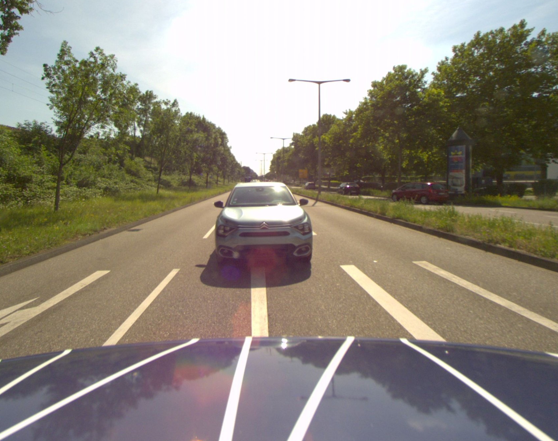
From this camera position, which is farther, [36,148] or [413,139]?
[413,139]

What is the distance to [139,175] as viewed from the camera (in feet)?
93.9

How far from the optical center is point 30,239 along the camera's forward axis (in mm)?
7554

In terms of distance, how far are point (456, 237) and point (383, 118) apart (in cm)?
2283

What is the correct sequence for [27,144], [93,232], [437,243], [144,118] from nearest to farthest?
[437,243] → [93,232] → [27,144] → [144,118]

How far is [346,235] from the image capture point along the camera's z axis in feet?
30.3

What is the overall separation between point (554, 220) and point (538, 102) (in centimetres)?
2013

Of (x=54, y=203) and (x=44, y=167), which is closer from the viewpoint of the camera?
(x=54, y=203)

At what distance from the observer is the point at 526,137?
26465mm

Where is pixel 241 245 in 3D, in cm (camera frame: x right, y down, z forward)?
(-65, 39, 503)

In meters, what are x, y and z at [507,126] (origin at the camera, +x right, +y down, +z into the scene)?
(21.33, -9.05, 30.09)

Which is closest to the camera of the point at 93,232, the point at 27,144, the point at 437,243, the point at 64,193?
the point at 437,243

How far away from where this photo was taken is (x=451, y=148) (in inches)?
887

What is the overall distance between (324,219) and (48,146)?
2010cm

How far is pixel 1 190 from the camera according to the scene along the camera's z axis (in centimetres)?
1239

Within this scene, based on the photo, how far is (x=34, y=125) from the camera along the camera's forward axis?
19.9 metres

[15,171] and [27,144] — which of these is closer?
[15,171]

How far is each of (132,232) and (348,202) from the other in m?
10.8

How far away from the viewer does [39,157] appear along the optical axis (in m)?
18.2

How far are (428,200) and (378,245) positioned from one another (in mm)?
15027

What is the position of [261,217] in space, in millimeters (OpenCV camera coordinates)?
(-357, -70, 5498)

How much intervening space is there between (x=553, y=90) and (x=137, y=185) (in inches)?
1460

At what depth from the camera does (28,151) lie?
18.0 meters
